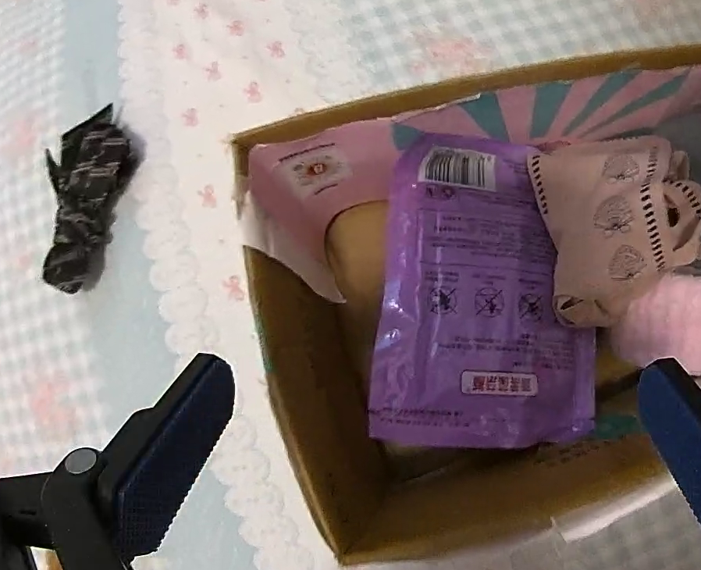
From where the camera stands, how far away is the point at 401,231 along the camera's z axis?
177 millimetres

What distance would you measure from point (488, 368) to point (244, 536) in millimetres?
161

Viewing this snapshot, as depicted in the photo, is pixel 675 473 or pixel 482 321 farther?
pixel 482 321

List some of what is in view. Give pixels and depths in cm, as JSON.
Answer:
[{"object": "cardboard box", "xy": [314, 418], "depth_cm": 15.7}, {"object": "purple pouch", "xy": [478, 292], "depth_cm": 17.1}]

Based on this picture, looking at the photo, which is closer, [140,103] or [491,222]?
[491,222]

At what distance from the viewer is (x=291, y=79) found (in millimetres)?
267

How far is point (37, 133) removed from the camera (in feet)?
0.978

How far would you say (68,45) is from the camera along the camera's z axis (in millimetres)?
310

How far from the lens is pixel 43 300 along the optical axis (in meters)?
0.271

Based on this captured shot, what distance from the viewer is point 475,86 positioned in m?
0.141

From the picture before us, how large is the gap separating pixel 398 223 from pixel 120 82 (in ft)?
0.803

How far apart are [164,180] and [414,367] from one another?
0.190m

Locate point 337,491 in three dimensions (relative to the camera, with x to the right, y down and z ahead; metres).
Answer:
(-0.006, 0.069, 0.152)

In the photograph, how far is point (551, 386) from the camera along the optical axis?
0.168 metres

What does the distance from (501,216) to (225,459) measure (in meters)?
0.182

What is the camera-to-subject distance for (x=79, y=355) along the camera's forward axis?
0.260 meters

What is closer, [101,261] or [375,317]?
[375,317]

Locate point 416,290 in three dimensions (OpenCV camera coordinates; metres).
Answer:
(0.024, 0.002, 0.172)
